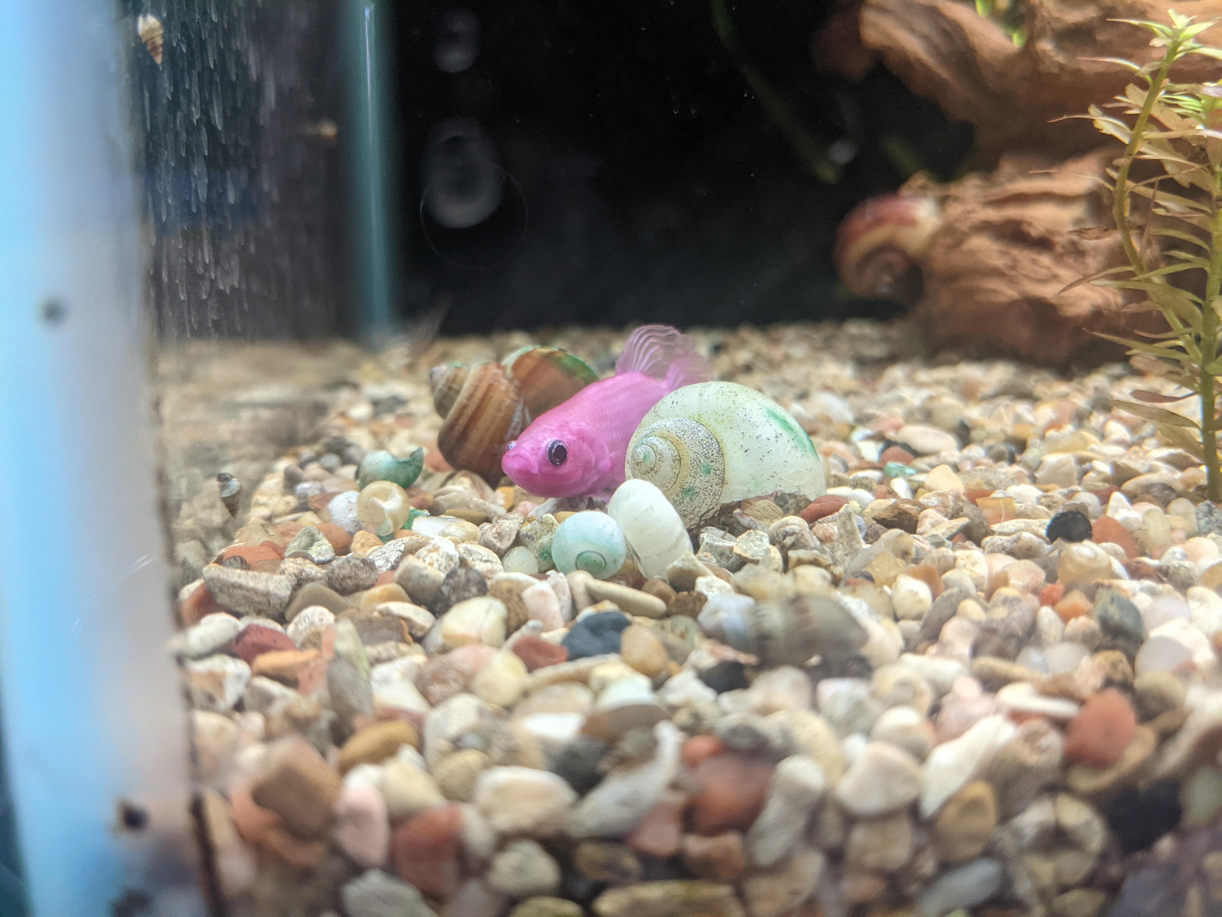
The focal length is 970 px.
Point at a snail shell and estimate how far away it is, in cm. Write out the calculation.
Position in the image: (722, 450)
Edges: (629, 445), (818, 455)
Size in the image = √((818 − 629)² + (455 − 445)²) = 189 px
Actual size ≈ 2.7 cm
Depth = focal length × actual size ÷ size in the image = 970 × 2.7 ÷ 189 = 13.9 cm
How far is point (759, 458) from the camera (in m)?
0.141
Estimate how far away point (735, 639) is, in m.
0.092
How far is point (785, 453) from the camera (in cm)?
14.2
